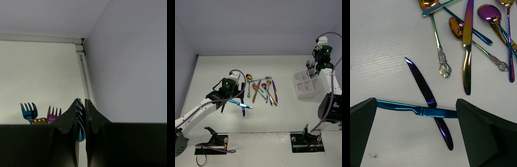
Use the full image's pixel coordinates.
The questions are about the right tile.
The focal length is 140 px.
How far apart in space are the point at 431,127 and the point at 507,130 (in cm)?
23.1

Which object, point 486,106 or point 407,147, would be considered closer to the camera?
point 407,147

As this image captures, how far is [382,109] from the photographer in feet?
0.893

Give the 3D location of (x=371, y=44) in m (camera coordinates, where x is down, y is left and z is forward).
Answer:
(-0.081, 0.130, 0.274)

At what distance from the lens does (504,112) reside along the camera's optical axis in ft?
0.991

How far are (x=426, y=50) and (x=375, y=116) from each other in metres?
0.176

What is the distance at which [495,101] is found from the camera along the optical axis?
0.300m

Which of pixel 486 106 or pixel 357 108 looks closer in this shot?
pixel 357 108

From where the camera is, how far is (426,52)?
11.30 inches

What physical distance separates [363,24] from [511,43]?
0.317m

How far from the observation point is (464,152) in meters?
0.290

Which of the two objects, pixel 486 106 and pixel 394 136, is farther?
pixel 486 106

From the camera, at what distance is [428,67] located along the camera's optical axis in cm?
28.6

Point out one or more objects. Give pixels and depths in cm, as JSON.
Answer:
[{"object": "purple knife", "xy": [424, 87], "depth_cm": 28.2}, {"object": "blue knife", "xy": [415, 110], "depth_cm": 27.7}]

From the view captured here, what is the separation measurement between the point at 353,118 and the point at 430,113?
0.194 meters

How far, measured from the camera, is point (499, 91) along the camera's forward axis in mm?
302

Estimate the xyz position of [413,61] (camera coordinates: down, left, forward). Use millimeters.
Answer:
(-46, 42, 283)

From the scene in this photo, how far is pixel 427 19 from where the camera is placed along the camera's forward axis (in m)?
0.289
